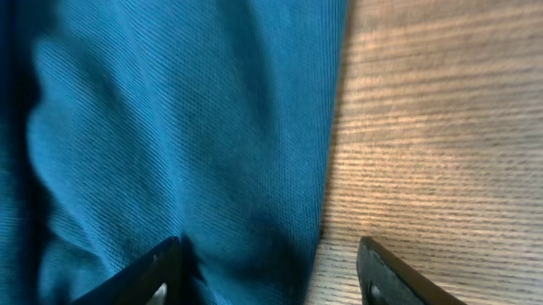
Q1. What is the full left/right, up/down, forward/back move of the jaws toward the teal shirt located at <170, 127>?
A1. left by 1.3 inches, up by 1.5 inches and forward by 0.7 inches

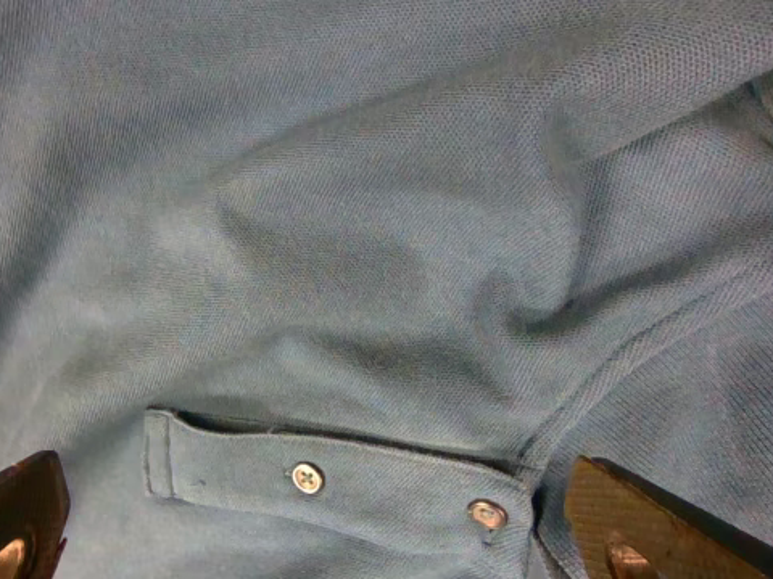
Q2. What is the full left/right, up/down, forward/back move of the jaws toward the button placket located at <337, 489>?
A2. right by 0.1 inches, down by 2.9 inches and forward by 2.7 inches

